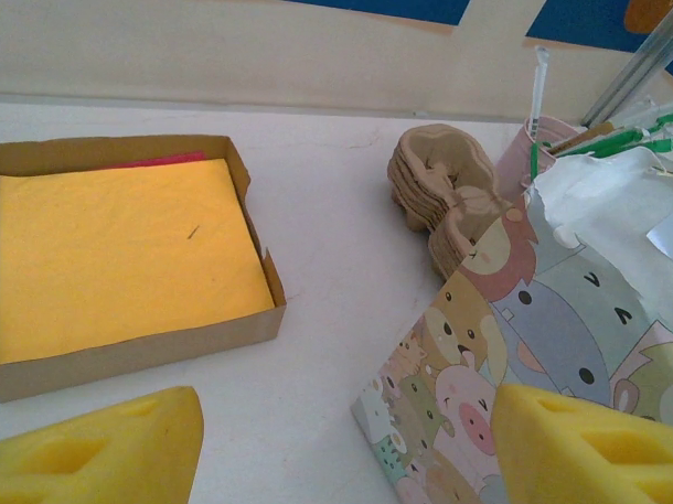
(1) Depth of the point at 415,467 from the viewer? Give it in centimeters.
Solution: ~29.1 cm.
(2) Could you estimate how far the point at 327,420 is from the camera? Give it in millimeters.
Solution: ~355 mm.
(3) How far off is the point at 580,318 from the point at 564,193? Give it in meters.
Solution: ~0.048 m.
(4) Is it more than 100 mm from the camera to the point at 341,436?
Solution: Yes.
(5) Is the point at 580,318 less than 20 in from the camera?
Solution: Yes.
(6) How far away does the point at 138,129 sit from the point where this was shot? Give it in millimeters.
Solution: ~496 mm.
